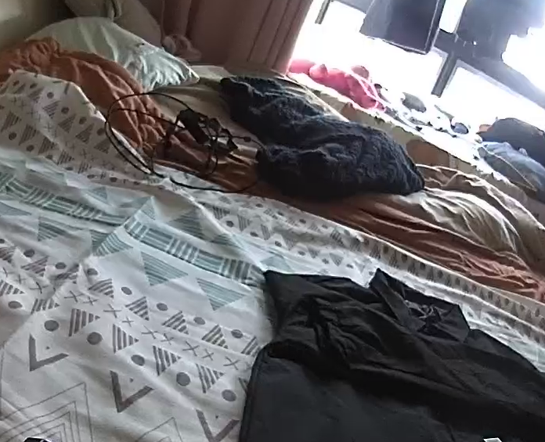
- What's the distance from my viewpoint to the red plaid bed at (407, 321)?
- Can't see any red plaid bed.
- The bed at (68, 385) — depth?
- ~350 millimeters.
